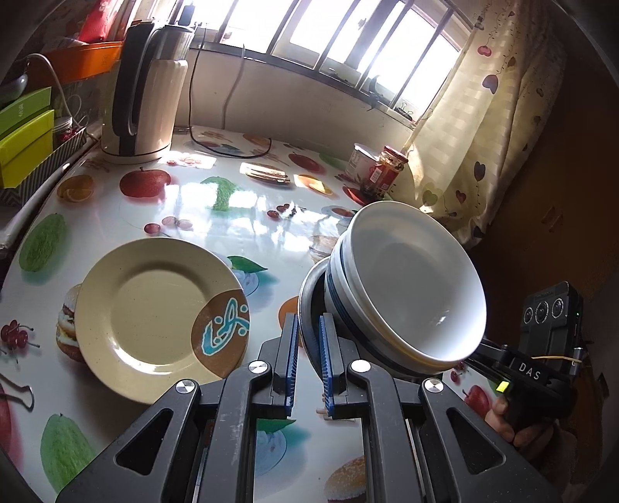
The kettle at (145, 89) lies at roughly 8.4 inches from the camera.
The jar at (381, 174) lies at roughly 19.4 inches from the camera.
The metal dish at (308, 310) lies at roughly 5.1 inches from the camera.
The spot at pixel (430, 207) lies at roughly 25.7 inches from the camera.
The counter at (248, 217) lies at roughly 12.4 inches from the camera.
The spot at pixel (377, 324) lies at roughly 3.8 inches from the camera.
